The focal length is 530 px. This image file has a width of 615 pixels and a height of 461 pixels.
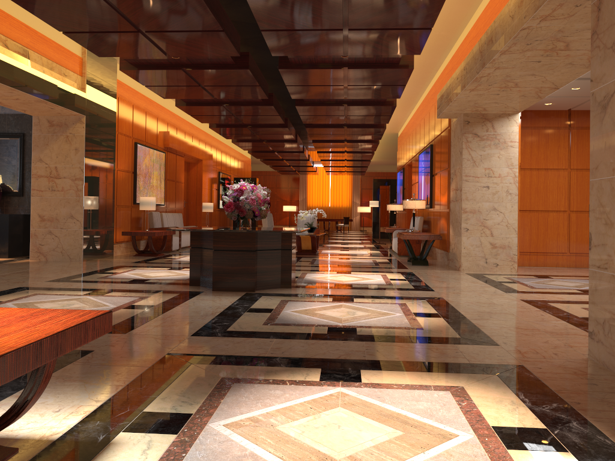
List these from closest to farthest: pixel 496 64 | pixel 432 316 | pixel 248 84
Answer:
pixel 432 316, pixel 496 64, pixel 248 84

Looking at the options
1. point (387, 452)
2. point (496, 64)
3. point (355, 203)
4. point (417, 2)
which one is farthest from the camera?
point (355, 203)

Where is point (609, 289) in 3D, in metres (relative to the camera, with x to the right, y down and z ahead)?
(1.88, 0.50, 3.31)

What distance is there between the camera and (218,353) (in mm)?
3533

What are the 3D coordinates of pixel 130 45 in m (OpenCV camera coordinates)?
(-2.48, -2.30, 7.47)

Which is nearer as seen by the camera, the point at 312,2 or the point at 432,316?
the point at 432,316

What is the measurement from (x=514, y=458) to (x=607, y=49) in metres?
2.62

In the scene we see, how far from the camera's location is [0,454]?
6.57ft

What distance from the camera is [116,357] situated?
134 inches

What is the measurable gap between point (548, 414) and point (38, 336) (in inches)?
88.2

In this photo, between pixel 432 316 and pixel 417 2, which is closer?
pixel 432 316

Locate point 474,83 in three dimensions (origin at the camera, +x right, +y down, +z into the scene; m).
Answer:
(2.25, -1.69, 7.17)

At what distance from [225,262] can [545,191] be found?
678cm

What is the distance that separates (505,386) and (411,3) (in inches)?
172

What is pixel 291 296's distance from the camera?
609 cm

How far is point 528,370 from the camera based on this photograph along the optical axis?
3.26 metres

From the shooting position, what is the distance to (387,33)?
6850 millimetres

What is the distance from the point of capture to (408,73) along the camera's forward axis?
8733 mm

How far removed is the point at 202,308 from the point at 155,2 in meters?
3.43

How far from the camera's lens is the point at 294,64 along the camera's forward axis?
8584 millimetres

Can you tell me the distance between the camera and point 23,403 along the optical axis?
1942 mm

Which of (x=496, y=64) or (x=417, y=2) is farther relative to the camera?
(x=496, y=64)

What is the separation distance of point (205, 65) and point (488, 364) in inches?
271
